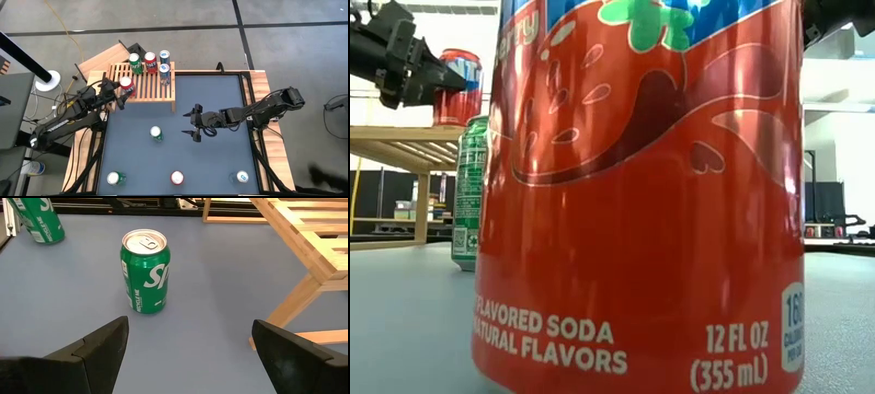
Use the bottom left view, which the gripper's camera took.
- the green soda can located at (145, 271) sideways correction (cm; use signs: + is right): -4.8
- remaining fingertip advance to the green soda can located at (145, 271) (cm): 11.9
